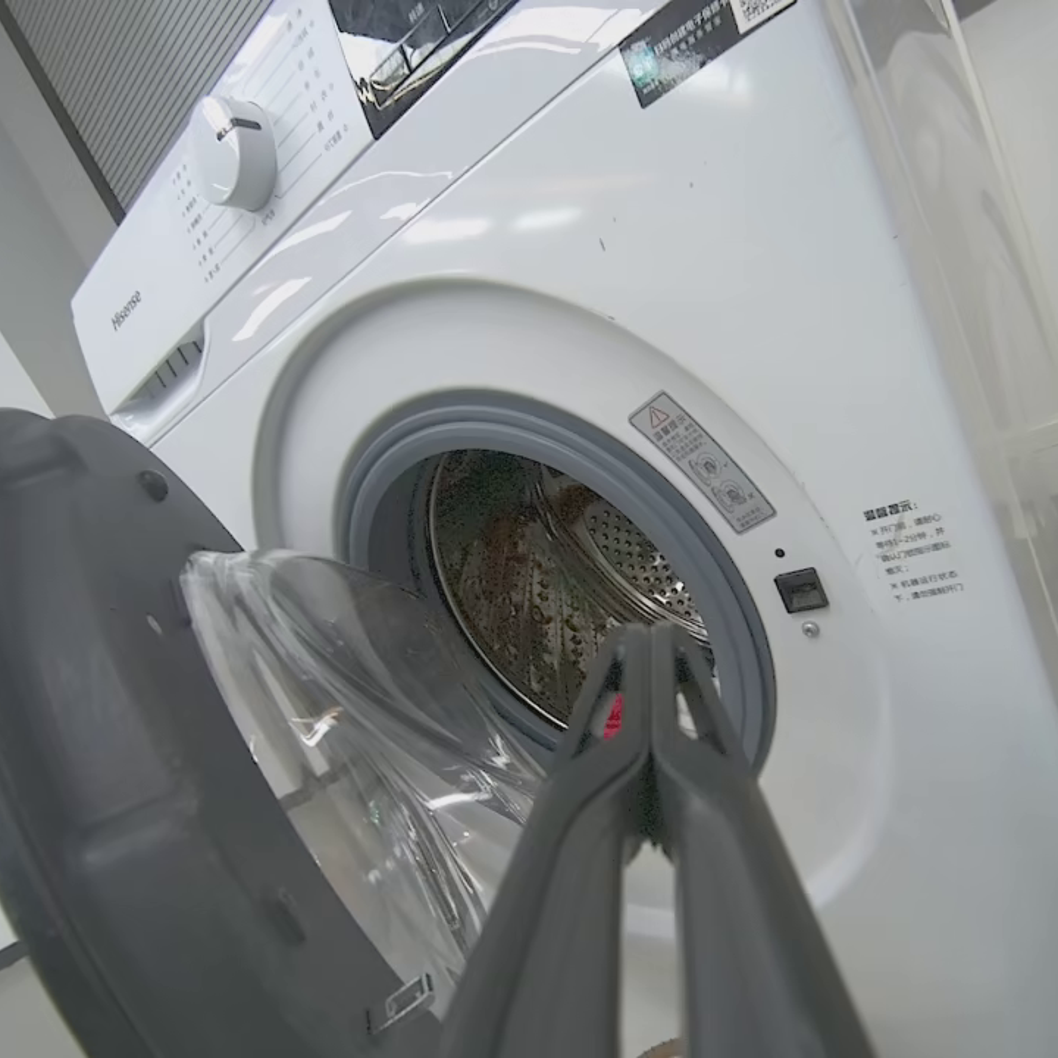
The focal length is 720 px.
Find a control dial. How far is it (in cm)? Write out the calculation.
Location: (234, 153)
Edges: (232, 99), (232, 207)
Size in pixels = 207 - 99 = 108 px
Physical size ~ 5.1 cm
Distance = focal length * physical size / size in pixels = 720 * 5.1 / 108 = 34.0 cm
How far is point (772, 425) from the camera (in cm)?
31.6
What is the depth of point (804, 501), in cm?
34.6
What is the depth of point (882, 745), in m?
0.38
